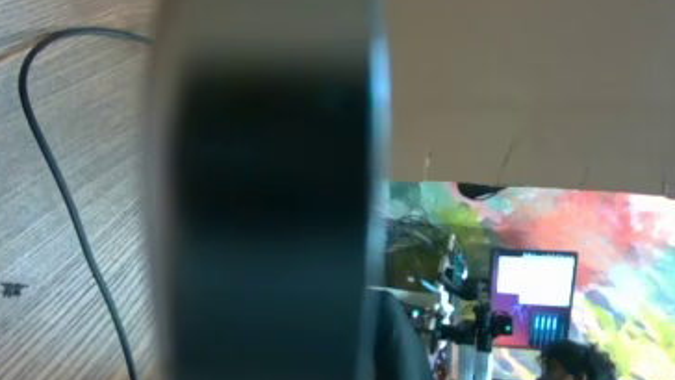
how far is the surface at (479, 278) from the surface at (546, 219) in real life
~34.6 centimetres
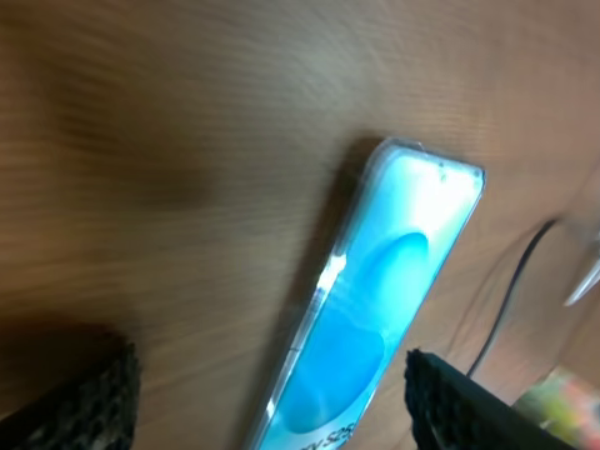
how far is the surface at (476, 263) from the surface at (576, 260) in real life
~26.6 centimetres
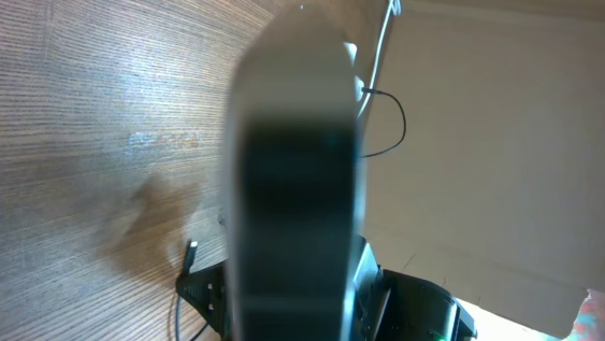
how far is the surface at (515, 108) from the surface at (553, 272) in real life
~44.6 centimetres
